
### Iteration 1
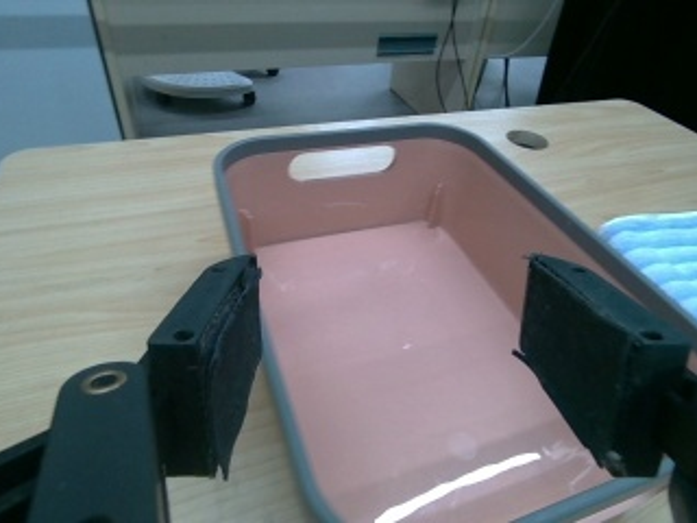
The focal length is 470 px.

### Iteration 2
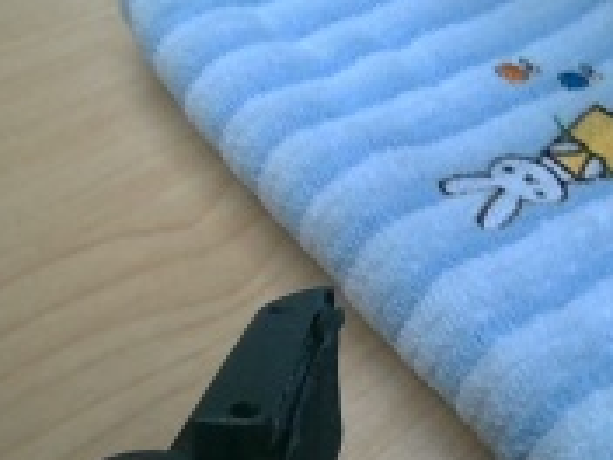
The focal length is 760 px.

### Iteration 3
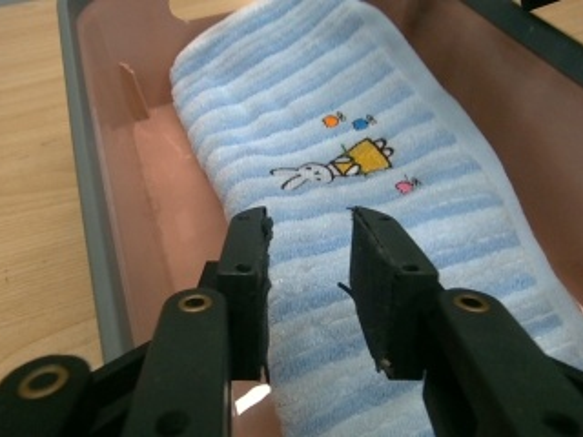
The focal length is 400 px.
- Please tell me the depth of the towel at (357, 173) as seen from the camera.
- Approx. 0.195 m
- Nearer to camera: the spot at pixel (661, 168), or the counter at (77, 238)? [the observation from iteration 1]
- The counter at (77, 238)
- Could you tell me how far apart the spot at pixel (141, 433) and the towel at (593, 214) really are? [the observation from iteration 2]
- Approx. 0.109 m
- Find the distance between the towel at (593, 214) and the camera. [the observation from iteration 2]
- Approx. 0.164 m
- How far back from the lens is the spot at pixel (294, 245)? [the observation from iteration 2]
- Approx. 0.190 m
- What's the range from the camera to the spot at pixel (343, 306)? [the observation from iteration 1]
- Approx. 0.327 m
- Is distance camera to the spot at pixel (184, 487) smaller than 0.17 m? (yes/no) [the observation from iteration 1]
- No
